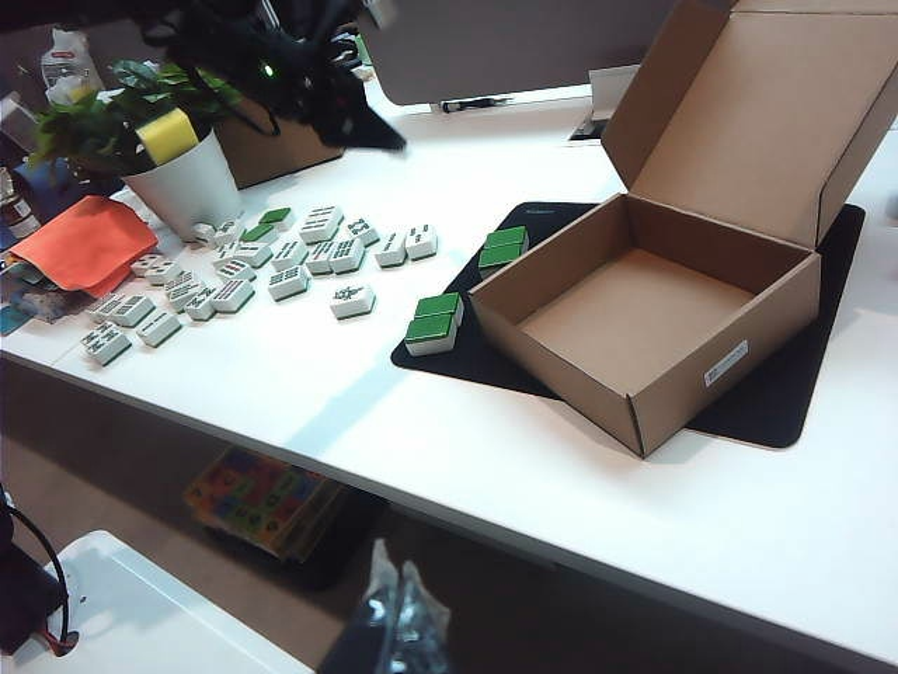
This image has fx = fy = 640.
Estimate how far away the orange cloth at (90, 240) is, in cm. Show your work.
Actual size ≈ 16.1 cm
Edges: (51, 280), (126, 205)
Apparent size = √((126 − 51)² + (280 − 205)²) = 106 px
Distance from the camera = focal length × actual size / apparent size = 640 × 16.1 / 106 = 97.2 cm
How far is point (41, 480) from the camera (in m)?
1.900
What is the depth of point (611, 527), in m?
0.418
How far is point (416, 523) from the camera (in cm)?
138.2
